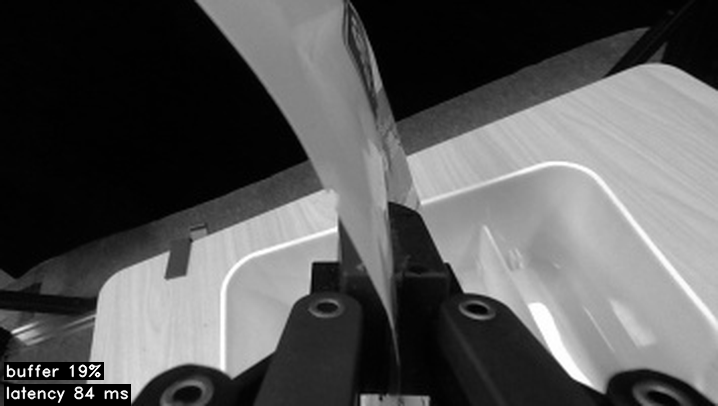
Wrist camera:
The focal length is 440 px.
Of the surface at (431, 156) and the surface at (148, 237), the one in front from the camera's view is the surface at (431, 156).
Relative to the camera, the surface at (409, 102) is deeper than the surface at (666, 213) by 89 centimeters.
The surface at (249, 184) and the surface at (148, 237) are 36 centimeters apart.
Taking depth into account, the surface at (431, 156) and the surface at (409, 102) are 84 centimeters apart.
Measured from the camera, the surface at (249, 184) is 124 centimeters away.
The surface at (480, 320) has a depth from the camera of 7 centimeters.
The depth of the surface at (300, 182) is 126 centimeters.
